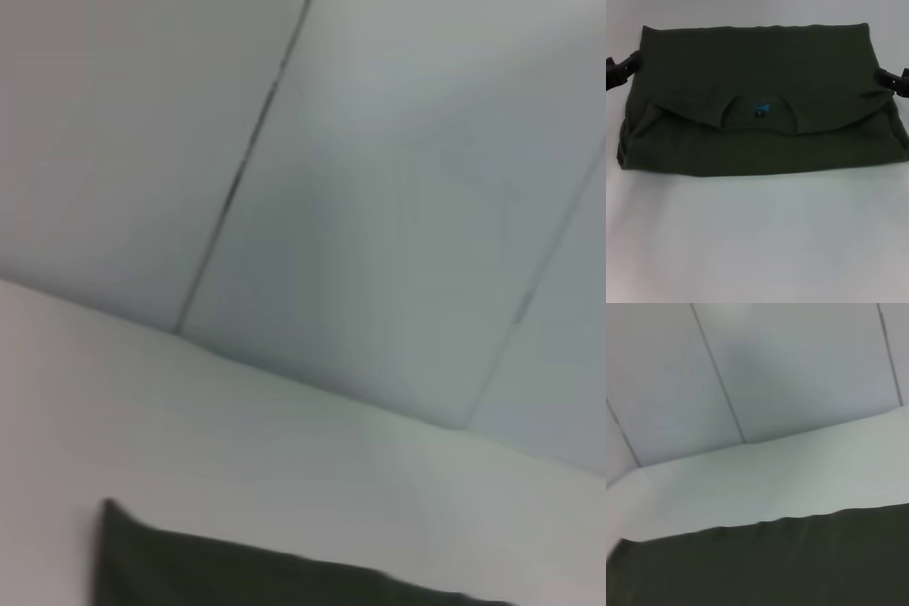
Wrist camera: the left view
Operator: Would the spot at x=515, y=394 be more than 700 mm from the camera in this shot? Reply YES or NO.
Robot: YES
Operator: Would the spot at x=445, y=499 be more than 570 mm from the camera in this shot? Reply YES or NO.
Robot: YES
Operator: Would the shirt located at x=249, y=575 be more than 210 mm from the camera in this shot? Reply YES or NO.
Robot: YES
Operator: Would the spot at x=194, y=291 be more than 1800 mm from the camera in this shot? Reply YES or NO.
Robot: NO
